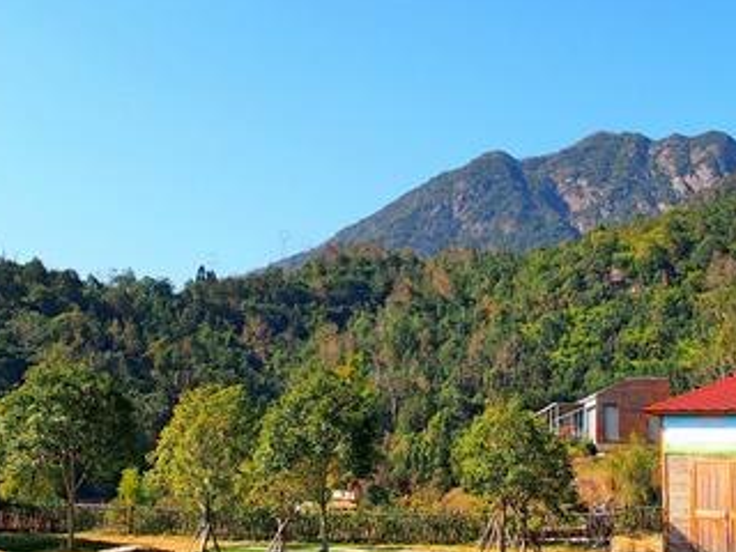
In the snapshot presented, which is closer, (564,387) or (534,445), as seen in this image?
(534,445)

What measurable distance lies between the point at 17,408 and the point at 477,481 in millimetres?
12851

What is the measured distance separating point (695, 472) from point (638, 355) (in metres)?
59.3

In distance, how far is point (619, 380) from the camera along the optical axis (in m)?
70.6

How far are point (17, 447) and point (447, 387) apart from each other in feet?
172

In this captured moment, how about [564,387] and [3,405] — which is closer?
[3,405]

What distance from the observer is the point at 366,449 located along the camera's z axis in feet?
87.3

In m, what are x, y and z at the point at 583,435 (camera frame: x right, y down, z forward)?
(13.90, 10.34, 66.73)

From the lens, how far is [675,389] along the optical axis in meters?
65.7

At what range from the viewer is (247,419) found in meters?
30.1

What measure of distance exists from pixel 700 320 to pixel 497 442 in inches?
2271

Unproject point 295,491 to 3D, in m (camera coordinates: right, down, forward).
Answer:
(-1.85, 5.60, 27.56)

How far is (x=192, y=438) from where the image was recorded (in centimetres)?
2862

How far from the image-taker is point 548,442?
23.1 metres

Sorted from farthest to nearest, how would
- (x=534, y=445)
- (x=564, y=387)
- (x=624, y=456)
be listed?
(x=564, y=387)
(x=624, y=456)
(x=534, y=445)

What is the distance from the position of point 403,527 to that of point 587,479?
19222 millimetres

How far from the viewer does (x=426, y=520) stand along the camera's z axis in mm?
36152

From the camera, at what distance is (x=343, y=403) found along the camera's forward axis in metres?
26.6

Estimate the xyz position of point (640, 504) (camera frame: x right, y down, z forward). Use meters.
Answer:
(10.14, 8.52, 38.35)

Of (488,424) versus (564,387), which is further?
(564,387)

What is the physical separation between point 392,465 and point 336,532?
2343 centimetres

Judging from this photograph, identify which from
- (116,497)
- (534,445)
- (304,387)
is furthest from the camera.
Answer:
(116,497)

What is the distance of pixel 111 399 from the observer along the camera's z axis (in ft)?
96.8
